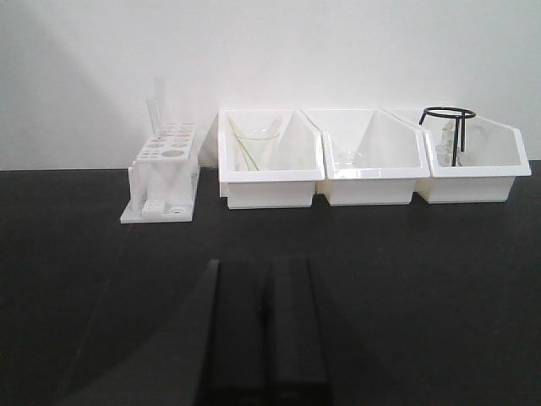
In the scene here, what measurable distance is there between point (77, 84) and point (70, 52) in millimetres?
53

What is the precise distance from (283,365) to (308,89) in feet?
2.452

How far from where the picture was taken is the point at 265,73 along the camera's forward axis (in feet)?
2.515

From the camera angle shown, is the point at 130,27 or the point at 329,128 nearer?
the point at 130,27

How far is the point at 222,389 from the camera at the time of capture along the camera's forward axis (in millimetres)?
74

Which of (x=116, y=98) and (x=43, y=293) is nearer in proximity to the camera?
(x=43, y=293)

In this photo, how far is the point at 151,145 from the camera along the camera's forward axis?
2.017 feet

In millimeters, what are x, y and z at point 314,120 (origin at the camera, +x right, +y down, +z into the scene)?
(101, -122, 795)

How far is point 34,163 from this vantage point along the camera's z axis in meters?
0.788

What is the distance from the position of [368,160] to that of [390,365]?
503mm

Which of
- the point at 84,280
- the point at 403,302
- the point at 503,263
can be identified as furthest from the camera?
the point at 503,263

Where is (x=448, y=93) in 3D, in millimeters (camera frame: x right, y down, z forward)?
(364, -177, 815)

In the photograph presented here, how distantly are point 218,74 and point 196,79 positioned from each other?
41 mm

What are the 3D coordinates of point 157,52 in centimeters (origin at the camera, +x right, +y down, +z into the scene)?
(-18.1, -23.2, 73.7)

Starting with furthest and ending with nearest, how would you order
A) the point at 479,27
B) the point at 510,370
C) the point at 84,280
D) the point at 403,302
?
the point at 479,27, the point at 84,280, the point at 403,302, the point at 510,370

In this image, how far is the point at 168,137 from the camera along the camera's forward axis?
0.654m

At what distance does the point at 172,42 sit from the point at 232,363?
728 millimetres

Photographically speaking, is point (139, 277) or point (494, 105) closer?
point (139, 277)

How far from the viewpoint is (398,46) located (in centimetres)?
77.1

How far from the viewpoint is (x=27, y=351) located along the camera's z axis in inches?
14.01

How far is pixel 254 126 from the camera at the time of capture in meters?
0.791

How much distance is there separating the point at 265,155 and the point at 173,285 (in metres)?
0.288

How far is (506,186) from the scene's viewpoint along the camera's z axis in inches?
25.68
